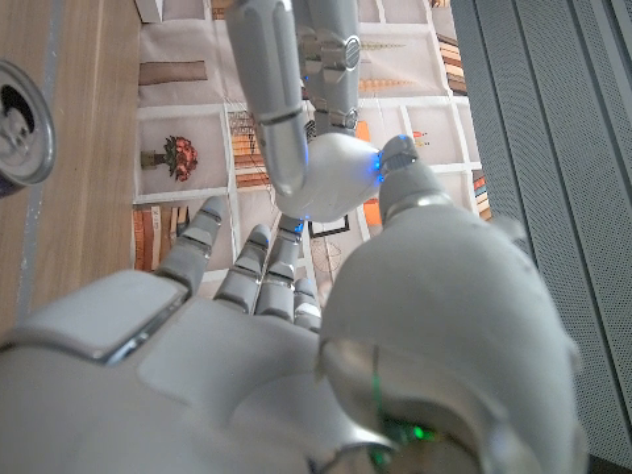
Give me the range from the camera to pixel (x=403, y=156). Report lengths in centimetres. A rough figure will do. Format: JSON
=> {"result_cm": 11}
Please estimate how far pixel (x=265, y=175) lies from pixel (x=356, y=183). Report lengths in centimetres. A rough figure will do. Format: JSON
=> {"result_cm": 55}
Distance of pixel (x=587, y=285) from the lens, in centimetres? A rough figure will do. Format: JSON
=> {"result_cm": 118}
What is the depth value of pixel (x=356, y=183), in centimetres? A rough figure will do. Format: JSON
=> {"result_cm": 13}
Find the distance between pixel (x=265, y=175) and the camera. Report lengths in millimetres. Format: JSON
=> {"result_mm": 656}
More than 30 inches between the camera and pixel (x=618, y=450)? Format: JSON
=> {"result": true}
